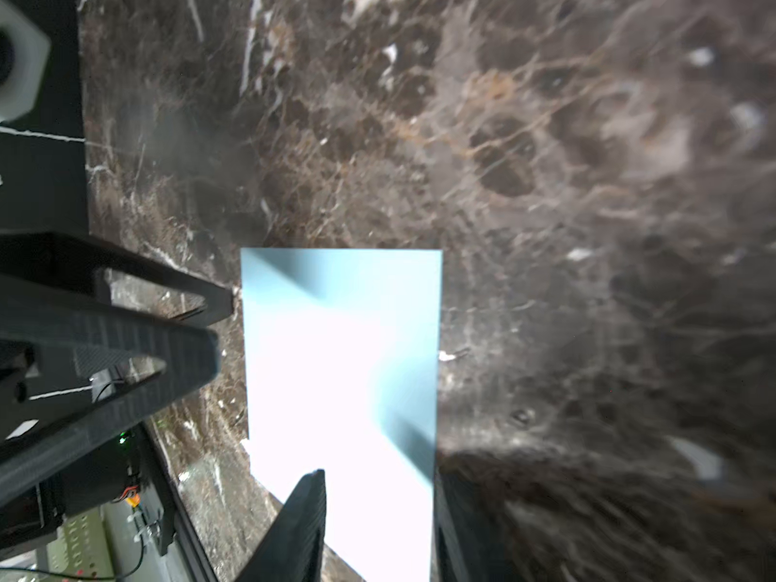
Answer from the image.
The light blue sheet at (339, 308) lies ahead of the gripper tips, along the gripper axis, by 0.04 m.
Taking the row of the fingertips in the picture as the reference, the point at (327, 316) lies above it.
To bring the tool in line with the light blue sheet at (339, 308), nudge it left.
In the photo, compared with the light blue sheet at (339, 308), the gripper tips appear lower.
